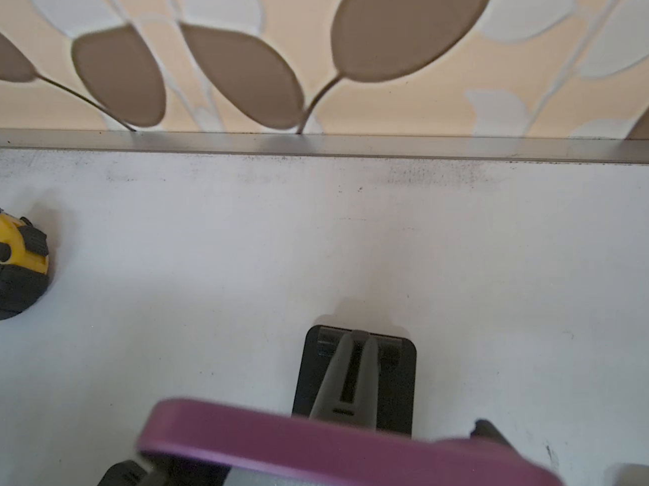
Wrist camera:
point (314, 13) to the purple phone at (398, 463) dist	0.24 meters
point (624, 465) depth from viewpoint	0.17 meters
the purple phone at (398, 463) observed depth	0.05 meters
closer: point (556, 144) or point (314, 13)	point (314, 13)
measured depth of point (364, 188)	0.26 meters
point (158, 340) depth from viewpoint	0.23 meters
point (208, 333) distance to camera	0.23 meters
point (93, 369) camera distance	0.23 meters
